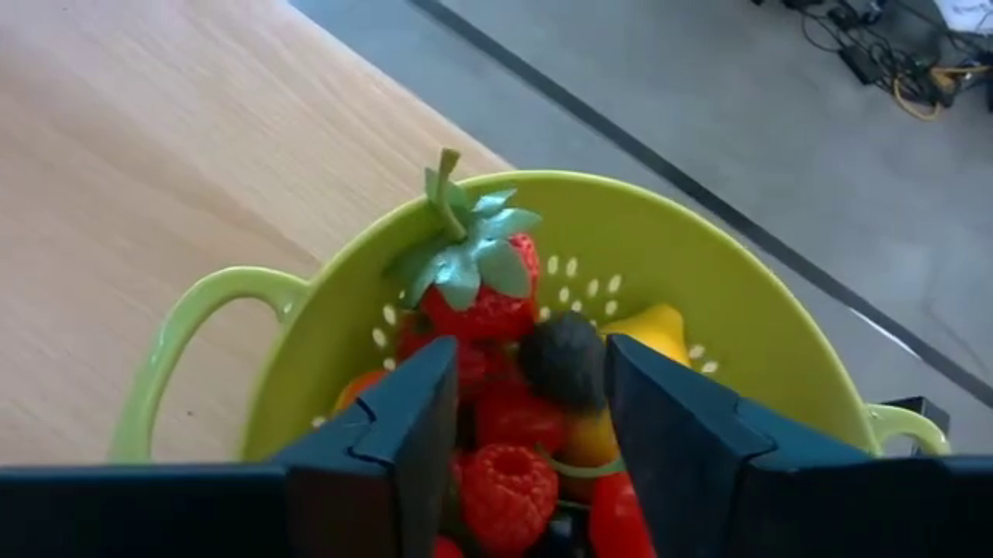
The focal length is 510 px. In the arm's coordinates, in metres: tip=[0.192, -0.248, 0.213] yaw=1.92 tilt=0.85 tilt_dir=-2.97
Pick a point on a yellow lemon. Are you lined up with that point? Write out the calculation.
Yellow lemon: pixel (660, 329)
Spot straight below the gripper: (503, 402)
Offset right in the picture: about 0.046 m
Offset up in the picture: about 0.022 m
Picture right, in the arm's axes = (cos(yaw), sin(yaw)) = (cos(1.92), sin(1.92)) = (-0.342, 0.940)
Picture up, in the arm's axes = (-sin(yaw), cos(yaw)) = (-0.940, -0.342)
Move = offset right * picture right + offset up * picture up = 0.046 * (-0.342, 0.940) + 0.022 * (-0.940, -0.342) = (-0.036, 0.036) m
New position = tip + move = (0.192, -0.248) + (-0.036, 0.036) = (0.156, -0.212) m
Distance to move = sqrt((-0.036)^2 + 0.036^2) = 0.051 m
Lined up (within 0.02 m)? 0.051 >= 0.02, so no
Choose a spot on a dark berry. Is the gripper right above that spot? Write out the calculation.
Dark berry: pixel (562, 357)
Spot straight below the gripper: (503, 402)
Offset right in the picture: about 0.014 m
Offset up in the picture: about 0.011 m
Picture right, in the arm's axes = (cos(yaw), sin(yaw)) = (cos(1.92), sin(1.92)) = (-0.342, 0.940)
Picture up, in the arm's axes = (-sin(yaw), cos(yaw)) = (-0.940, -0.342)
Move = offset right * picture right + offset up * picture up = 0.014 * (-0.342, 0.940) + 0.011 * (-0.940, -0.342) = (-0.015, 0.009) m
New position = tip + move = (0.192, -0.248) + (-0.015, 0.009) = (0.177, -0.239) m
Distance to move = sqrt((-0.015)^2 + 0.009^2) = 0.017 m
Lined up (within 0.02 m)? 0.017 < 0.02, so yes
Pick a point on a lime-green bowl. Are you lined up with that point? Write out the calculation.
Lime-green bowl: pixel (745, 310)
Spot straight below the gripper: (503, 402)
Offset right in the picture: about 0.069 m
Offset up in the picture: about 0.026 m
Picture right, in the arm's axes = (cos(yaw), sin(yaw)) = (cos(1.92), sin(1.92)) = (-0.342, 0.940)
Picture up, in the arm's axes = (-sin(yaw), cos(yaw)) = (-0.940, -0.342)
Move = offset right * picture right + offset up * picture up = 0.069 * (-0.342, 0.940) + 0.026 * (-0.940, -0.342) = (-0.048, 0.056) m
New position = tip + move = (0.192, -0.248) + (-0.048, 0.056) = (0.144, -0.192) m
Distance to move = sqrt((-0.048)^2 + 0.056^2) = 0.074 m
Lined up (within 0.02 m)? 0.074 >= 0.02, so no
